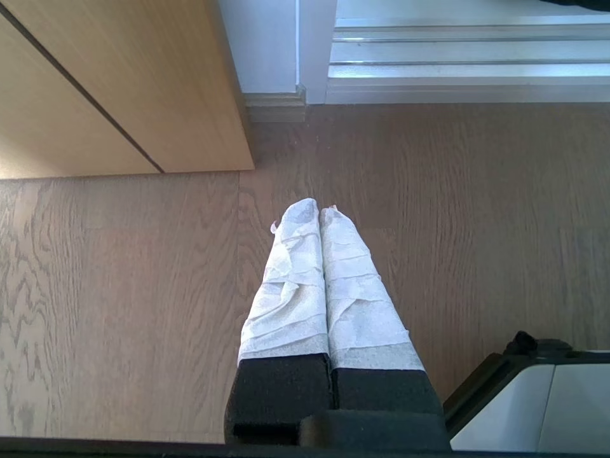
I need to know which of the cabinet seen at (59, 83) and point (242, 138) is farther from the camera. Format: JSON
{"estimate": "point (242, 138)"}
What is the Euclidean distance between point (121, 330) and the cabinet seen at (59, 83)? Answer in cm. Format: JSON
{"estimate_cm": 39}
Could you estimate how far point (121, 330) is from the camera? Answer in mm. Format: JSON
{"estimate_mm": 639}
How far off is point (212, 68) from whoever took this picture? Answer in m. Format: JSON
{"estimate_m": 0.40}
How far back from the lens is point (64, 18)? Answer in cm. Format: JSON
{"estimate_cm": 32}
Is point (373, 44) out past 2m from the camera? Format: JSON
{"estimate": false}
